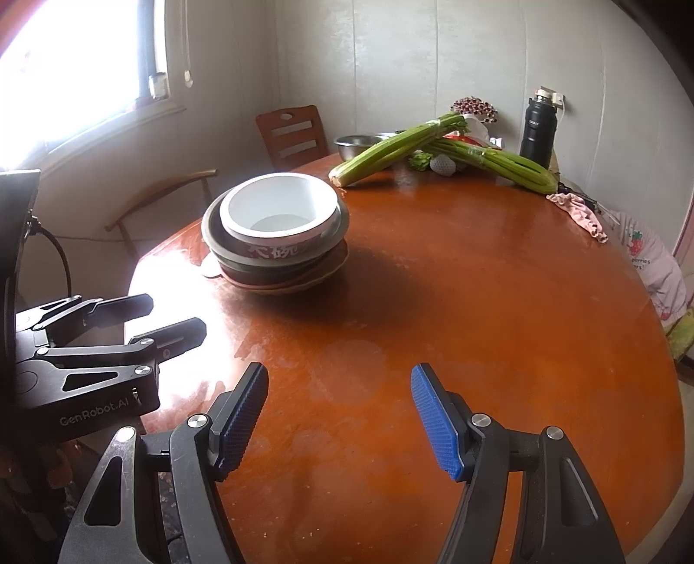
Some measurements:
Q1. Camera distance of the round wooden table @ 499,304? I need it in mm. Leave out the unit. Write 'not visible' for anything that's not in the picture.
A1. 247

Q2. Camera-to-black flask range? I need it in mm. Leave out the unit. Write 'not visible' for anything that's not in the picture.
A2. 472

